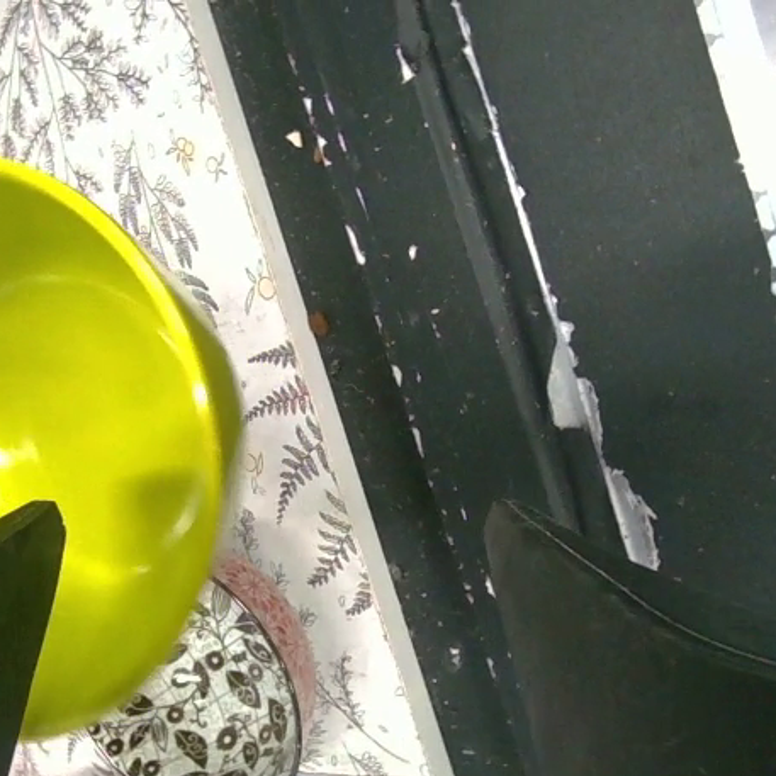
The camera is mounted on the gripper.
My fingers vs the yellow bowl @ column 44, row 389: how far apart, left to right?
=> Approximately 0.058 metres to the left.
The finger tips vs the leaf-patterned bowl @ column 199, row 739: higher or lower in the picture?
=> In the picture, the finger tips appear higher than the leaf-patterned bowl @ column 199, row 739.
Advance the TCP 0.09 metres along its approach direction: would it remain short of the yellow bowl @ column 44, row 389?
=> nope
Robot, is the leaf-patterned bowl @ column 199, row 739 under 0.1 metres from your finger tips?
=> nope
